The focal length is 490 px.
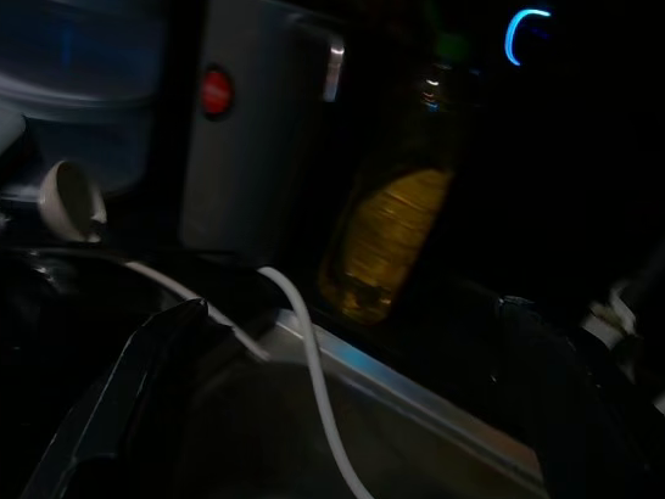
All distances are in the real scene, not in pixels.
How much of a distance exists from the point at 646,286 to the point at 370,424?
0.25 metres

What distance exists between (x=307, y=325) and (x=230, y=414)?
100 mm

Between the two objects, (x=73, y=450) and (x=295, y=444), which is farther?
(x=295, y=444)

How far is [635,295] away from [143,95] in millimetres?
467

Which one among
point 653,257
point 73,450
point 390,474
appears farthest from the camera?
point 390,474

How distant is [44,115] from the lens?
1.372 feet

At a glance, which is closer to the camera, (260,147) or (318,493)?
(260,147)

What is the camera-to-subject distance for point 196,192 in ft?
1.46

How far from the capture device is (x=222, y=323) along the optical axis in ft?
1.32

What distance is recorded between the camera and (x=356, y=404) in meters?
0.44

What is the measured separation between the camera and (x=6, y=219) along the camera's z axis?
0.41 metres

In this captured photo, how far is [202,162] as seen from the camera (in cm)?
43.0

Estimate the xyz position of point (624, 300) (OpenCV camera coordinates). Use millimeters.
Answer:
(224, 39, 384)

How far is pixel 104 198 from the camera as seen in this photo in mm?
479

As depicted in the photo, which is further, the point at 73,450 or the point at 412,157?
the point at 412,157

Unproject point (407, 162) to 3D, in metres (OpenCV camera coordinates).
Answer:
(0.063, -0.074, 0.419)

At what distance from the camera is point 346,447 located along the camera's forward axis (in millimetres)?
453

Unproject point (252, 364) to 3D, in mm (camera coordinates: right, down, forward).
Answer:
(-69, 99, 419)

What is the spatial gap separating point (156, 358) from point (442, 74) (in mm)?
361

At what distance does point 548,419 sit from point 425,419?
361 millimetres

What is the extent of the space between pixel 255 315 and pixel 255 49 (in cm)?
22.4

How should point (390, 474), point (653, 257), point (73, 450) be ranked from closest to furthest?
point (73, 450)
point (653, 257)
point (390, 474)

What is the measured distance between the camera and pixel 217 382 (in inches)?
15.31
